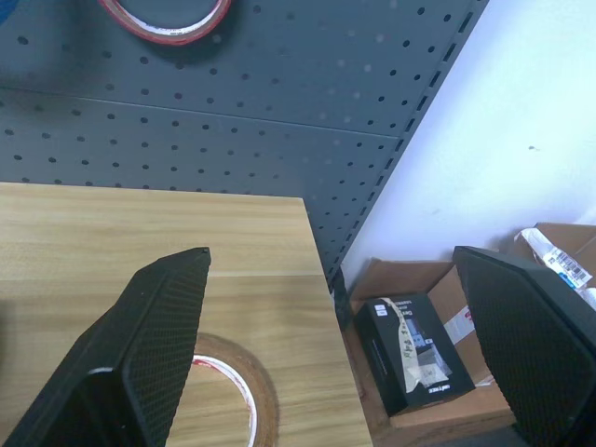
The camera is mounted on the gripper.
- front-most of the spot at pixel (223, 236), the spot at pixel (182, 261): The spot at pixel (182, 261)
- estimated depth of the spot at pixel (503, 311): 8.1 cm
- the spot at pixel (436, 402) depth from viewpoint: 70.8 cm
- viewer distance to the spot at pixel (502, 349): 8.1 cm
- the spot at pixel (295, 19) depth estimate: 25.2 cm
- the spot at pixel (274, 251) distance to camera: 33.7 cm
